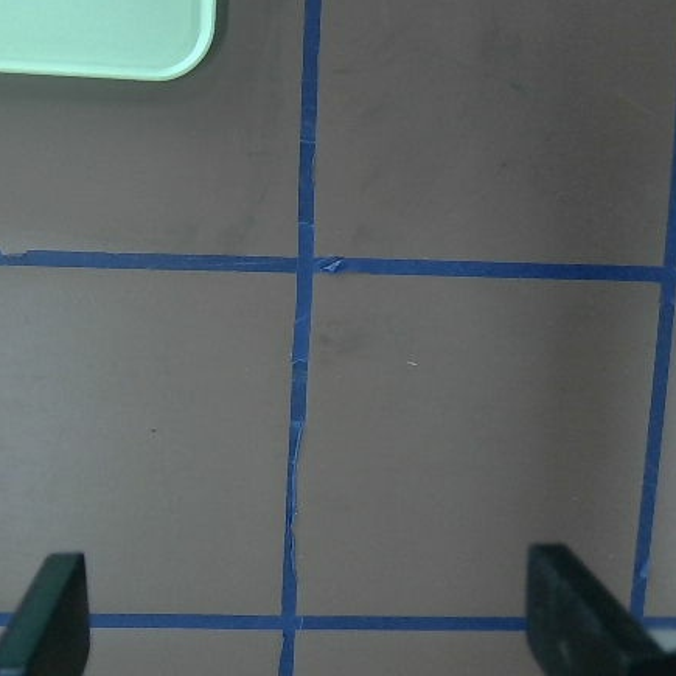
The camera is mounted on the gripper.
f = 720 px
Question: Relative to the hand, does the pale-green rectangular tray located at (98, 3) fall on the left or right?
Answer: left

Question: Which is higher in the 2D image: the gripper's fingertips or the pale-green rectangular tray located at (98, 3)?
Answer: the pale-green rectangular tray located at (98, 3)

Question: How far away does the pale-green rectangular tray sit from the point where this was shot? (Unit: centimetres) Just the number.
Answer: 42.9

